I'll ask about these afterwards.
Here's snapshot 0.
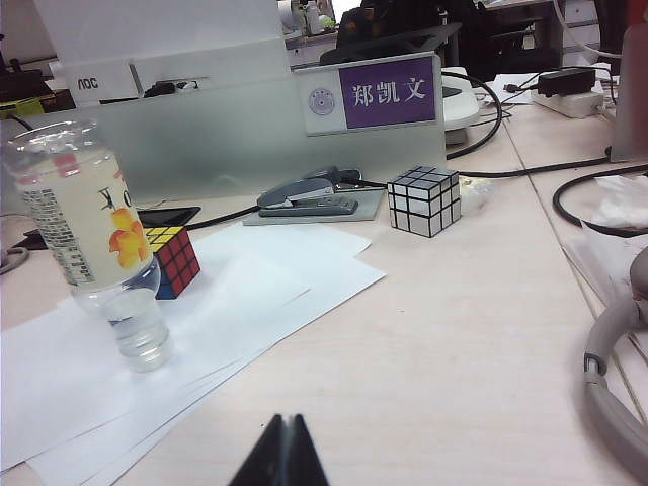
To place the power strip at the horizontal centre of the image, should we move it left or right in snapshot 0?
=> left
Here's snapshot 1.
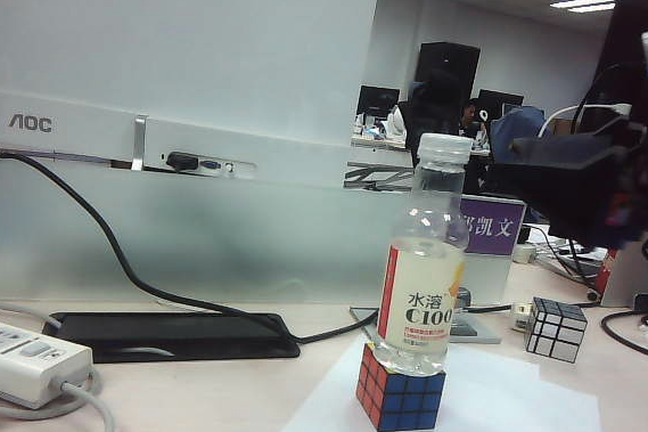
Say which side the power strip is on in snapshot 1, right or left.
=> left
